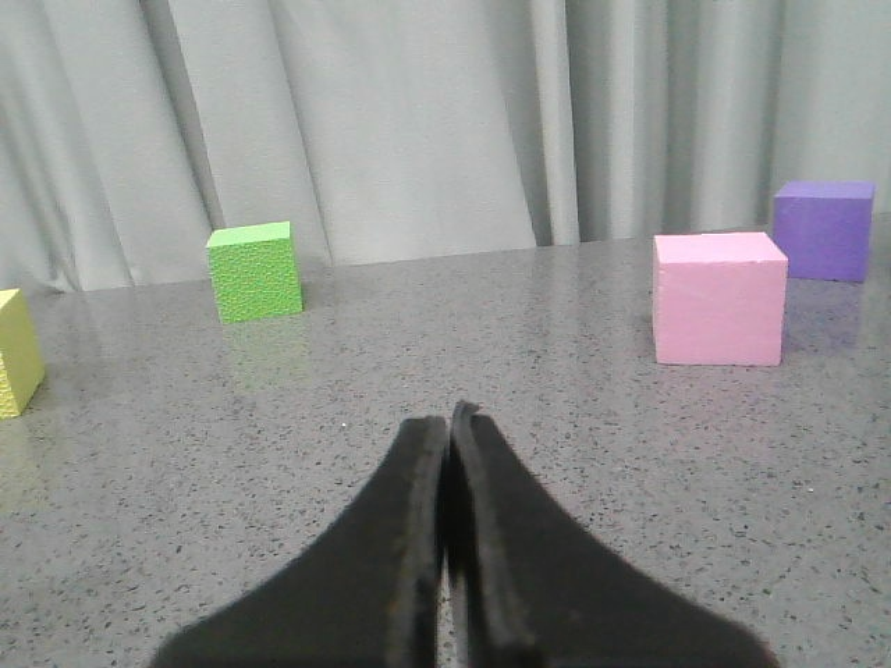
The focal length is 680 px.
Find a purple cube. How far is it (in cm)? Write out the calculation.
Pixel: (822, 216)
Opposite edges: (824, 183), (824, 279)
Apparent span = 279 - 183 = 96 px
Actual span ~ 7.0 cm
Distance from the camera = focal length * actual span / apparent span = 680 * 7.0 / 96 = 49.6 cm
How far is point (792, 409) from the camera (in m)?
0.324
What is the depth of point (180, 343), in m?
0.487
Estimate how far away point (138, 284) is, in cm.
64.3
